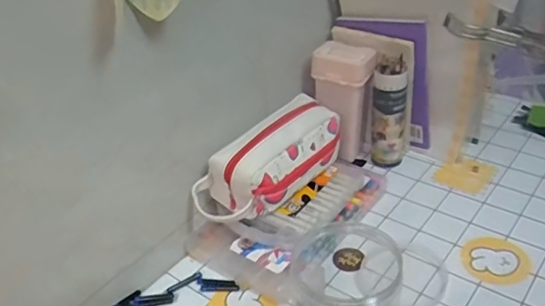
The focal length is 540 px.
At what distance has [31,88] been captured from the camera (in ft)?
1.595

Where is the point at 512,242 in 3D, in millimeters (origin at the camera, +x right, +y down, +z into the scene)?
(310, 116, 695)

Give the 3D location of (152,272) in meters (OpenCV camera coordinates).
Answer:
(-0.152, 0.150, 0.679)

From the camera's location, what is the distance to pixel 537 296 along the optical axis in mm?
620

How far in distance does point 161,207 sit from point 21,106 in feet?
0.793

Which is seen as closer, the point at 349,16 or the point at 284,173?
the point at 284,173

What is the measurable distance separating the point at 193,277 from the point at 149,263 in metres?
0.060

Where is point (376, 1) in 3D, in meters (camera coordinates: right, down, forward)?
(0.149, -0.218, 0.776)

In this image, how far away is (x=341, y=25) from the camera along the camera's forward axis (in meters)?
0.832

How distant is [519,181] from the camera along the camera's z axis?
2.644 feet

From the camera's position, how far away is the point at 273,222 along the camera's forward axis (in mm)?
684

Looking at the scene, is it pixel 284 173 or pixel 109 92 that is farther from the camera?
pixel 284 173

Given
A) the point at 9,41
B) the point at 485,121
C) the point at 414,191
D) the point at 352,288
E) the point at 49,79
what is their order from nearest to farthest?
the point at 9,41, the point at 49,79, the point at 352,288, the point at 414,191, the point at 485,121

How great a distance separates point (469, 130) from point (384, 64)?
19.8 centimetres

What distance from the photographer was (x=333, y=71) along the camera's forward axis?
2.563 ft

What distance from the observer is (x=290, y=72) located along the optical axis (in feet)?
2.654

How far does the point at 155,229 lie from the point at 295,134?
0.215 metres

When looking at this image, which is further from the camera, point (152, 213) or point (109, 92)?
point (152, 213)

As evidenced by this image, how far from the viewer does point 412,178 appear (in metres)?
0.829

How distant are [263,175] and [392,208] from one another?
0.726 feet

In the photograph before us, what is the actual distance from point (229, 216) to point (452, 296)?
0.282 m

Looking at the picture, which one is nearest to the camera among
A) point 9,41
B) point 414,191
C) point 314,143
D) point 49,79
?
point 9,41

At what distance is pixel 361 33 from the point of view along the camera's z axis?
32.05 inches
